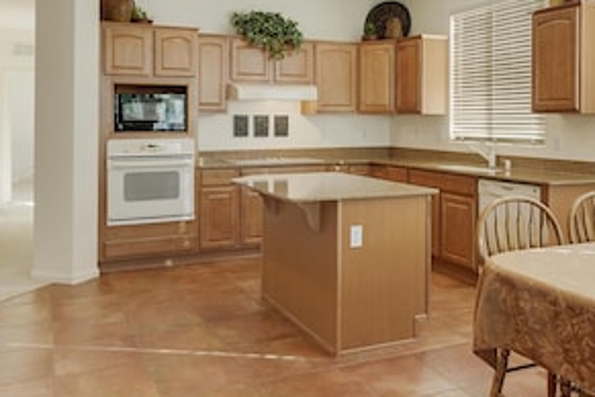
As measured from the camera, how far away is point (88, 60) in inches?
191

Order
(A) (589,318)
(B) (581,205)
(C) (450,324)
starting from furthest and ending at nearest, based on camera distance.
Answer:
1. (C) (450,324)
2. (B) (581,205)
3. (A) (589,318)

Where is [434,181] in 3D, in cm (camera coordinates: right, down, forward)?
(125, -17, 541)

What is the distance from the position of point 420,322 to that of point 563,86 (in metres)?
2.04

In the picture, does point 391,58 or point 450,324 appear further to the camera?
point 391,58

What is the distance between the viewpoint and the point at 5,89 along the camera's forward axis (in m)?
9.66

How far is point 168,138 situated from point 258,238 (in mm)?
1322

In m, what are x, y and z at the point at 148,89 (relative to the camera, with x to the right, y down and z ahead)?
(-1.35, -1.00, 5.37)

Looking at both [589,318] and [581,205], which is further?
[581,205]

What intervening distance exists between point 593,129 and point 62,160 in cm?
417

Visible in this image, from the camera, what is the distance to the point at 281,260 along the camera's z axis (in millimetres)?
4104

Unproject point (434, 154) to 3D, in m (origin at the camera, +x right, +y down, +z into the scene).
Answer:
(1.46, -0.48, 6.31)

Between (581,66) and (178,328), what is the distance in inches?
130

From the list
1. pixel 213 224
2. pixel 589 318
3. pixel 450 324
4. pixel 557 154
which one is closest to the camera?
pixel 589 318

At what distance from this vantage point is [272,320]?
13.2ft

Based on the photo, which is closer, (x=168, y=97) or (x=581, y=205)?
(x=581, y=205)

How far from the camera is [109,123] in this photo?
5.13 m

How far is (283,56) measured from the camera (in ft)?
19.7

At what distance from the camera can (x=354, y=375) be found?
3.19 metres

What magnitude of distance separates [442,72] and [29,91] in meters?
8.47

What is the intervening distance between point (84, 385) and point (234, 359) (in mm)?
787

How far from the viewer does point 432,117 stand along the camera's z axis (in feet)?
20.8

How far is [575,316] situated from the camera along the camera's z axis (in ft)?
6.24
